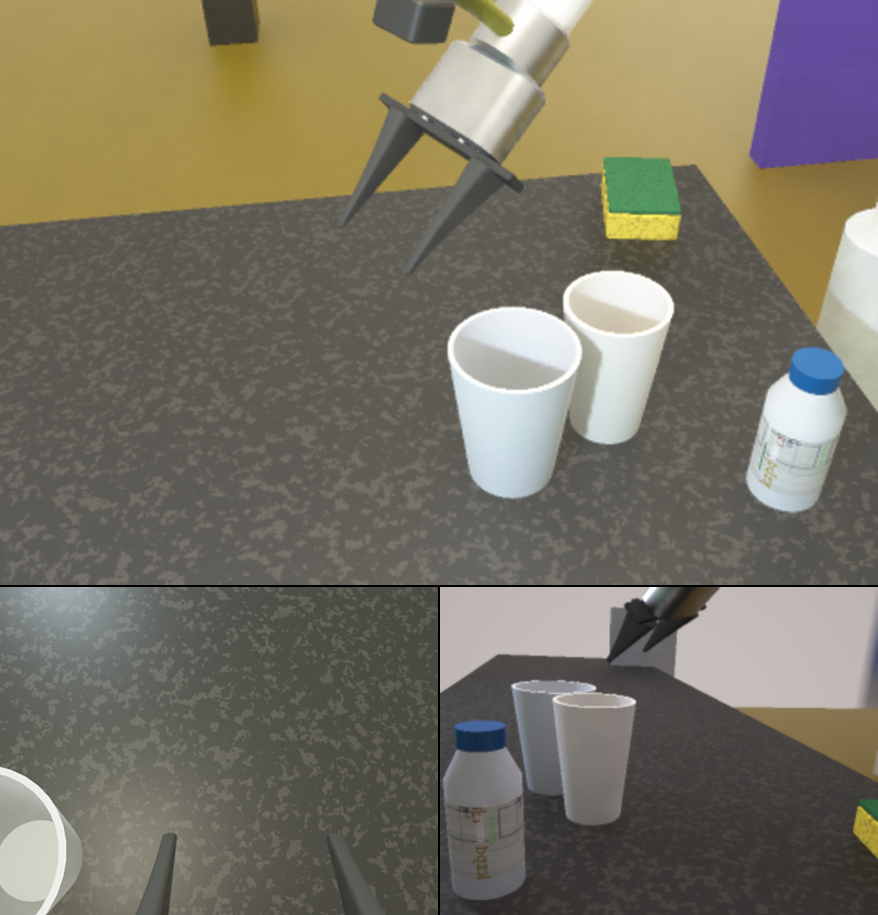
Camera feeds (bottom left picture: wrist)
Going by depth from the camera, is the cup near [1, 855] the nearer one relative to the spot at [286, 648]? Yes.
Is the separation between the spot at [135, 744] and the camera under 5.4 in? No.
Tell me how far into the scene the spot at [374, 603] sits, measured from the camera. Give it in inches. 14.5 in.
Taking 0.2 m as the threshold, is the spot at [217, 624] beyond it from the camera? Yes.
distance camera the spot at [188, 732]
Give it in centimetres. 30.6 cm.
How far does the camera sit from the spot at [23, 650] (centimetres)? 30.4 cm.
